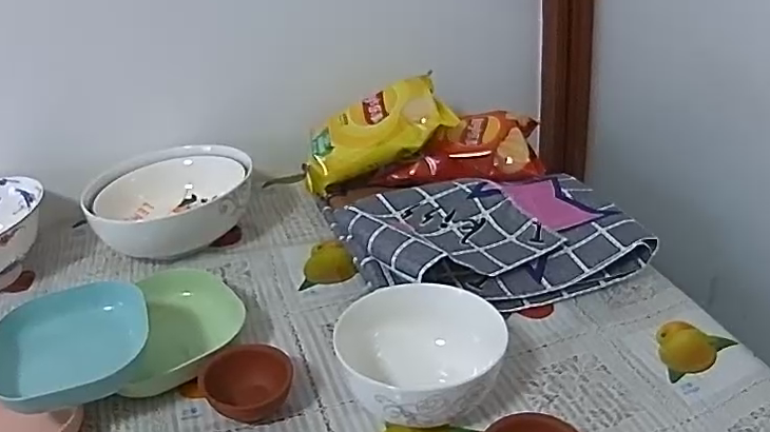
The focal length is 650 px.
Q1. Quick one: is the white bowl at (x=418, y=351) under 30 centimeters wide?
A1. Yes.

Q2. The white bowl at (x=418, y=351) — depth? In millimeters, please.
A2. Depth: 505 millimeters.

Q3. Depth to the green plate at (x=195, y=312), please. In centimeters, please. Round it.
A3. I'd estimate 58 centimeters.

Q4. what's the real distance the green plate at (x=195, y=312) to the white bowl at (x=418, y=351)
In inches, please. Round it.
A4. About 9 inches apart.

